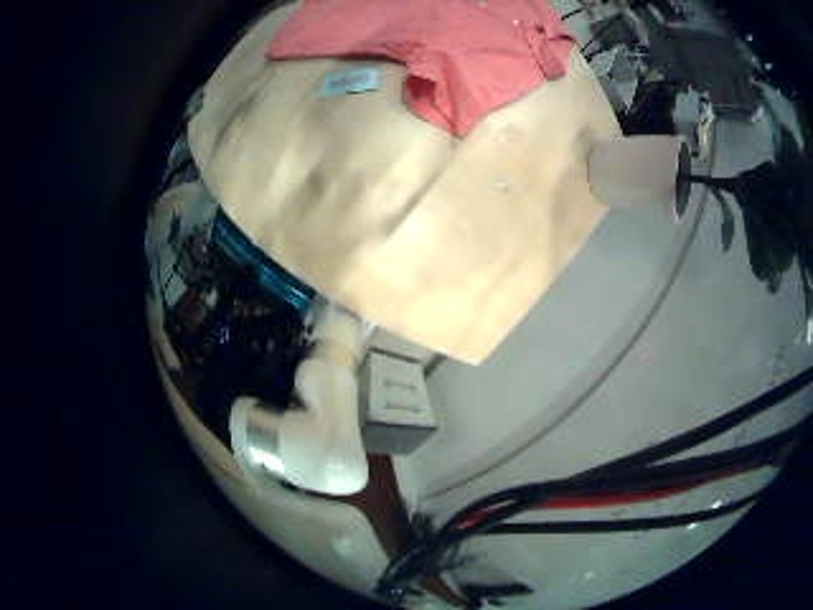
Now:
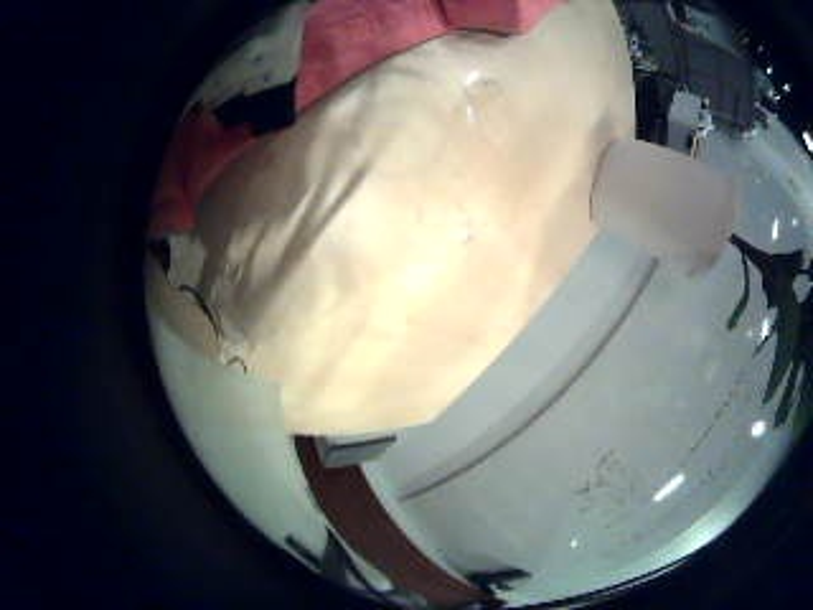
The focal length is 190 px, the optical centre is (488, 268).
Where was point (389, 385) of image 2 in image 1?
[456, 285]
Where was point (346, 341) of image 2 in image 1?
[444, 233]
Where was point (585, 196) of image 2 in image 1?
[582, 178]
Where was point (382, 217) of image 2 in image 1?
[471, 174]
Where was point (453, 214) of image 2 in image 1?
[499, 177]
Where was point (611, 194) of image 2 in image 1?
[597, 173]
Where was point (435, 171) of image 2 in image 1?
[491, 159]
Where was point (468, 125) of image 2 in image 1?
[503, 141]
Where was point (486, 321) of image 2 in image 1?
[522, 254]
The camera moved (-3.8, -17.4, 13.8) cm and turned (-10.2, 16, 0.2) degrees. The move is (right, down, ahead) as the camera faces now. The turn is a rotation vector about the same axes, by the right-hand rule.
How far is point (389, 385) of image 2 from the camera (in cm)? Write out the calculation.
Match in image 1: (456, 285)
Lens distortion: too large to triangulate
Estimated depth ≈ 19.7 cm
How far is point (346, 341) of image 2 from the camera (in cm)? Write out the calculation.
Match in image 1: (444, 233)
Lens distortion: too large to triangulate
Estimated depth ≈ 13.2 cm
